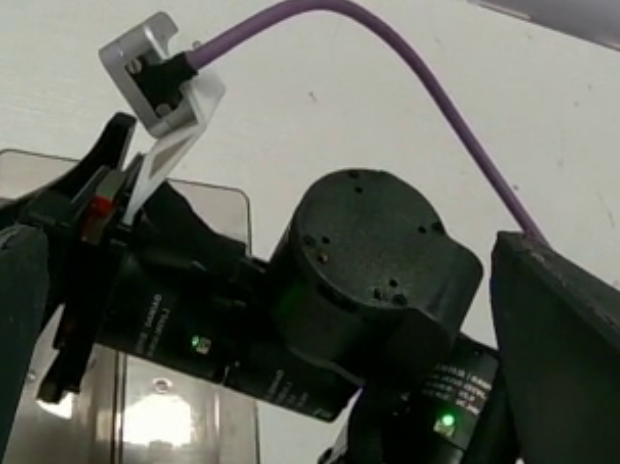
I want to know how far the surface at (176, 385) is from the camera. 17.9 inches
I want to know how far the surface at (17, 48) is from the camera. 22.0 inches
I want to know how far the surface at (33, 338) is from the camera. 5.7 inches
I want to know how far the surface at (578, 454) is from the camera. 4.2 inches
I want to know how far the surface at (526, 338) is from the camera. 5.1 inches
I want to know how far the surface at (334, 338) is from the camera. 11.5 inches
